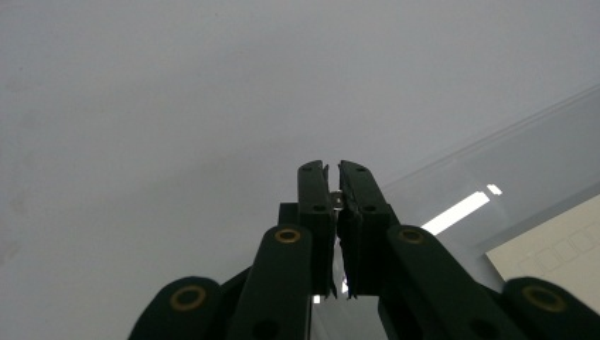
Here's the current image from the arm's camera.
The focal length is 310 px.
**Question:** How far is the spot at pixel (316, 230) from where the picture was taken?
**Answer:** Depth: 3.2 inches.

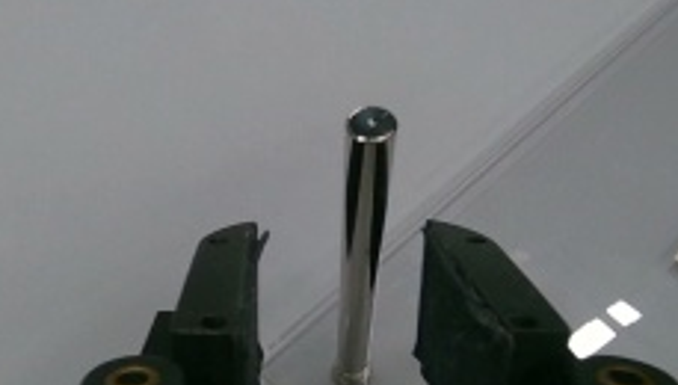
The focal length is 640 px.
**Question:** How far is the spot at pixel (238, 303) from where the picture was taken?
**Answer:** Depth: 3.1 inches.

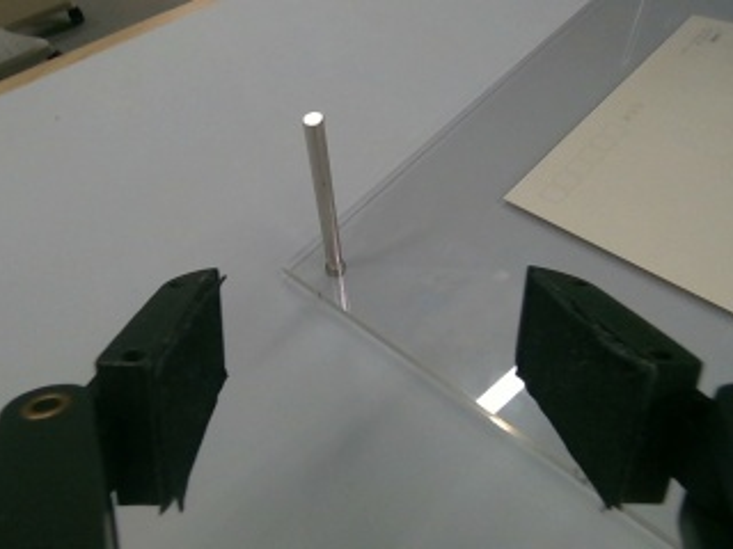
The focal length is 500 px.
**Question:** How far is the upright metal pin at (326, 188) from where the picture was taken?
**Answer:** Depth: 6.3 inches.

